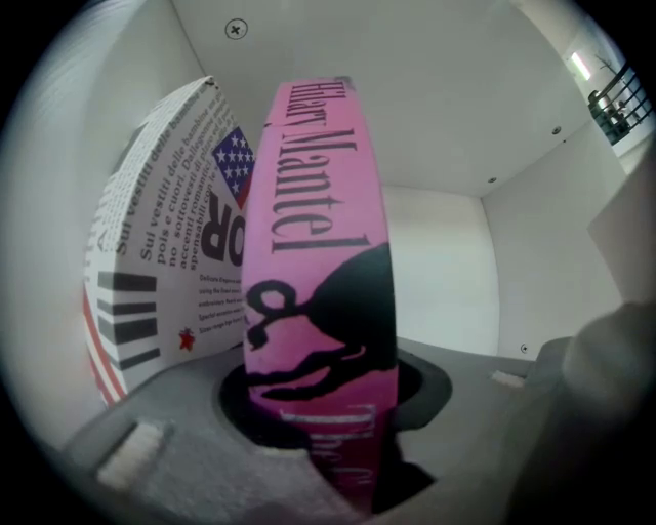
Question: Camera distance of the point at (416, 135)?
Answer: 11.8 centimetres

Question: Guess how far the point at (425, 280) is from the lens.
Answer: 19.3 centimetres

Question: depth check: the point at (387, 157) beyond the point at (346, 114)?
Answer: yes

Question: Find the distance between the point at (280, 216) and the camera.
Answer: 5.6 centimetres

Question: What distance is the point at (413, 336) from the camera at?
Answer: 17.9 centimetres

Question: Measure how far the point at (380, 150) and the point at (280, 216) are from each other.
Answer: 15.0 centimetres

Question: The point at (346, 114) to the point at (413, 336), how far?
Answer: 24.0 centimetres

